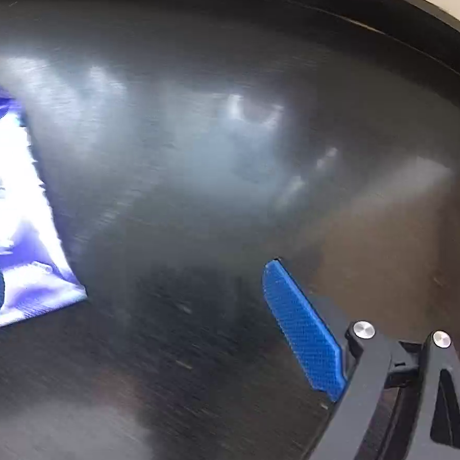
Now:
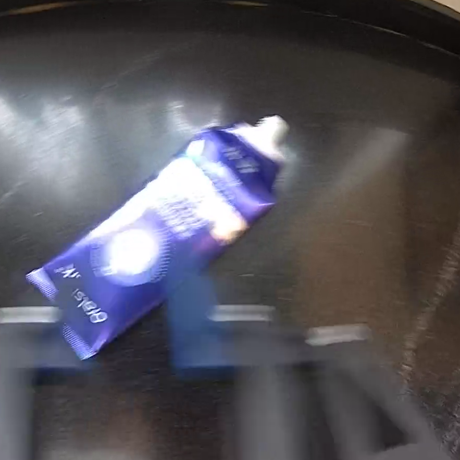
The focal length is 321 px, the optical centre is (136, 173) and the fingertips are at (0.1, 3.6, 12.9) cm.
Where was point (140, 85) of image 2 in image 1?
[202, 71]
